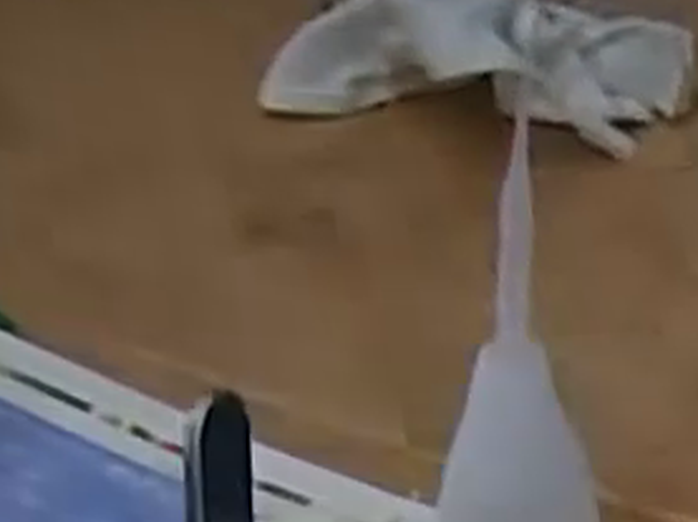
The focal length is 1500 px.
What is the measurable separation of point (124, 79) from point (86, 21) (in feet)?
0.17

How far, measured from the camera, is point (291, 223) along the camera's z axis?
0.46m

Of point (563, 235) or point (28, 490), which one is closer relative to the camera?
point (28, 490)

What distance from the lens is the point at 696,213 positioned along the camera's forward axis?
1.482ft

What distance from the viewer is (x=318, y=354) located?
0.40 meters

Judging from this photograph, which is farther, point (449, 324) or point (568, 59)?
point (568, 59)

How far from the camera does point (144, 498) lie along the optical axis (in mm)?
358

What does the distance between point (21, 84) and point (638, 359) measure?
0.24m

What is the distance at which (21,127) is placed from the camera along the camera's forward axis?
19.87 inches

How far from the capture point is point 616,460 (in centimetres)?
35.6

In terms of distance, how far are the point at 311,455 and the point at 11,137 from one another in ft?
0.62

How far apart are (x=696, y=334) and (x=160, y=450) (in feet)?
0.47

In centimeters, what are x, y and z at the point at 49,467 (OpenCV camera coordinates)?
(-7.4, 5.1, 36.8)

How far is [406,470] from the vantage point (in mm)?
367

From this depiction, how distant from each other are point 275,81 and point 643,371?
179mm

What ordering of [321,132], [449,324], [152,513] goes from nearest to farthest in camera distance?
[152,513] < [449,324] < [321,132]

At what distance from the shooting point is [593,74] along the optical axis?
0.49 meters

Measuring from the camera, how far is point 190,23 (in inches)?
22.88

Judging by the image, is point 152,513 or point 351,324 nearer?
point 152,513

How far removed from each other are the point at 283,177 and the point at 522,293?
19.7 cm

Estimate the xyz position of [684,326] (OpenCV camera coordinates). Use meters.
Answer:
(0.088, 0.017, 0.403)

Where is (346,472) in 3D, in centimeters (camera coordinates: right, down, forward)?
(-0.1, 5.2, 36.6)

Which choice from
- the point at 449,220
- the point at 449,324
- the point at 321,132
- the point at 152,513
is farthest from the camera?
the point at 321,132
